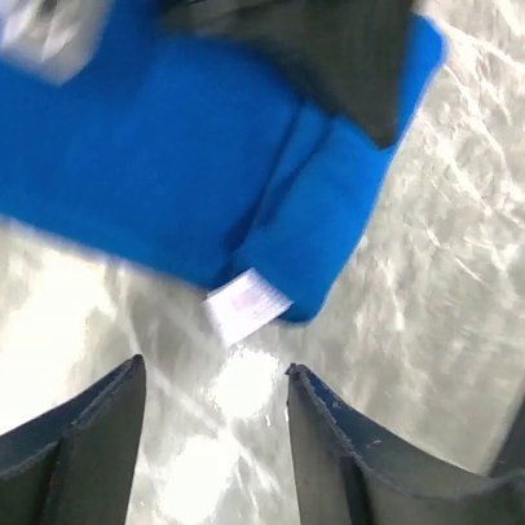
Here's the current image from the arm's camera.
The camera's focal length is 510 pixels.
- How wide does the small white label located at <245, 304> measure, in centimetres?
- Approximately 3.1 centimetres
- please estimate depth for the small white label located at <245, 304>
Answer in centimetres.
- Approximately 22.6 centimetres
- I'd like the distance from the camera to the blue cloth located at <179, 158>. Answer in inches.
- Approximately 9.9 inches
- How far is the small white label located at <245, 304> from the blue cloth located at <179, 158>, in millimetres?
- Approximately 85 millimetres
